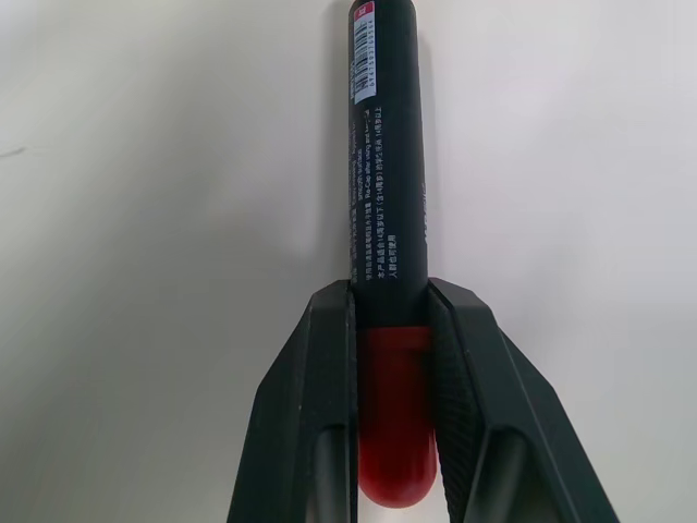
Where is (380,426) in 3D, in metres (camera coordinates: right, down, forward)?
(0.007, 0.031, 0.081)

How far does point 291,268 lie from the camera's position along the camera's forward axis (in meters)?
0.105

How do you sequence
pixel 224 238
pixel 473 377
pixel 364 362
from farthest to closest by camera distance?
pixel 224 238 → pixel 364 362 → pixel 473 377

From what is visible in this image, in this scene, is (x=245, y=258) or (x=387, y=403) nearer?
(x=387, y=403)

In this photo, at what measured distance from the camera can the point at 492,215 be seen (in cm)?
11.2

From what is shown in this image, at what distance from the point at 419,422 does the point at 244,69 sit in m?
0.105

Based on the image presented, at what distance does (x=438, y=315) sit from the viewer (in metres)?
0.081

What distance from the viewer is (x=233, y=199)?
0.366 feet

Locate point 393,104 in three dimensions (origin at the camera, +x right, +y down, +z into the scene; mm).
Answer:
(11, -35, 94)

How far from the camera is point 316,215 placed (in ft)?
0.362

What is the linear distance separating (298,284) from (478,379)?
5.3 cm

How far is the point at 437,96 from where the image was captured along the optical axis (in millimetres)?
122

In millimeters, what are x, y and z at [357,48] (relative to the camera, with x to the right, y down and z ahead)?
(4, -50, 101)

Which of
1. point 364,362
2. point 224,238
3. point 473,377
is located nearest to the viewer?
point 473,377

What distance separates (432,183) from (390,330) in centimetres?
4.7

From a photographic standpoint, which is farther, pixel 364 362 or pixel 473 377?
pixel 364 362

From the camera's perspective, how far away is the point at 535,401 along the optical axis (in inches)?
2.43

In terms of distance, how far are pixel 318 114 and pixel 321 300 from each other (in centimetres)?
6.2

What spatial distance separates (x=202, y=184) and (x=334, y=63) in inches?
2.07

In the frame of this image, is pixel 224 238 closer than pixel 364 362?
No

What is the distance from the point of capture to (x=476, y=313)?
0.245 feet

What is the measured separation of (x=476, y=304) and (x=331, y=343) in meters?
0.028

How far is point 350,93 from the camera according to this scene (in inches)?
4.01
